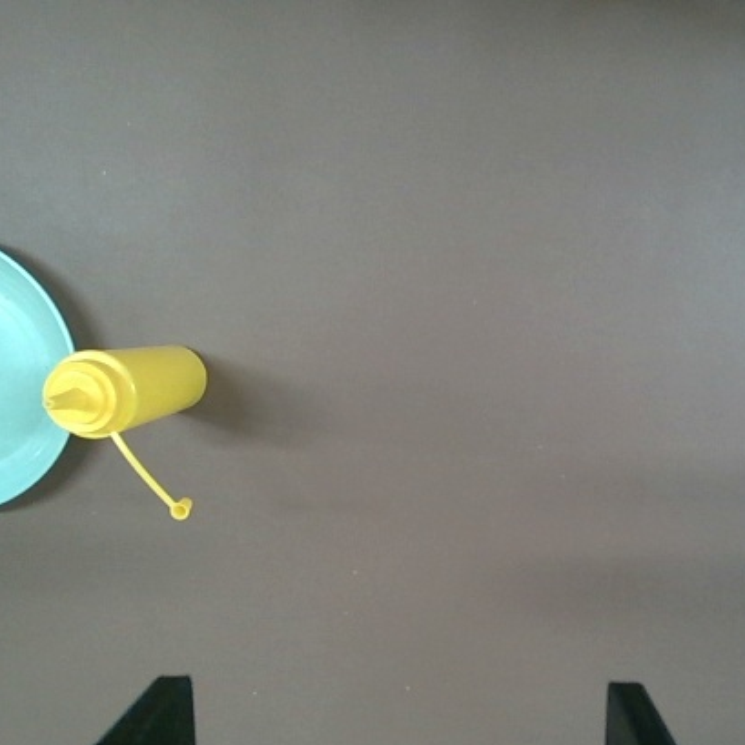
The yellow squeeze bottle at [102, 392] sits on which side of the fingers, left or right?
Left.
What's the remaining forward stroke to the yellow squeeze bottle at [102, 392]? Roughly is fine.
21 centimeters.
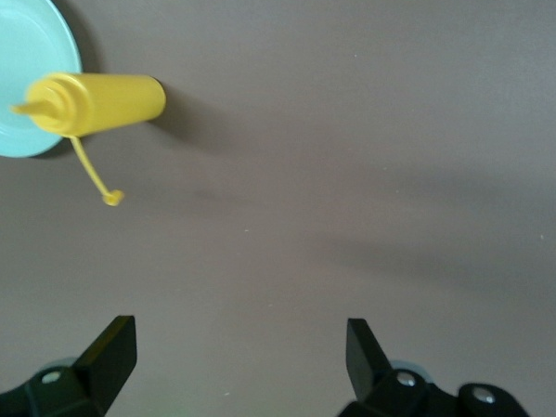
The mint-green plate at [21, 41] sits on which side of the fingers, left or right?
Left.
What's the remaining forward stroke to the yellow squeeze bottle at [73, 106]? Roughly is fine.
10 centimeters.
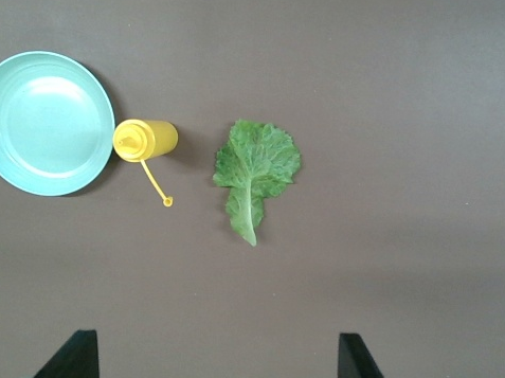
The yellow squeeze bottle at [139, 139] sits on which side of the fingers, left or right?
Left.
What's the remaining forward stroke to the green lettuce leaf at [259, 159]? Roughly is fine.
42 centimeters.
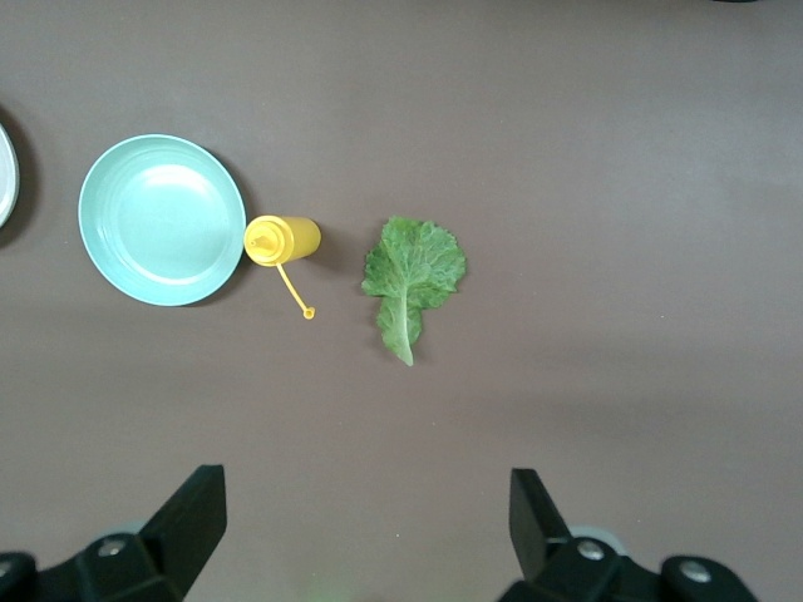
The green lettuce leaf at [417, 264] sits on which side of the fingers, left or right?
Right.
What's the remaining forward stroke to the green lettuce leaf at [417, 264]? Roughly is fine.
42 centimeters.
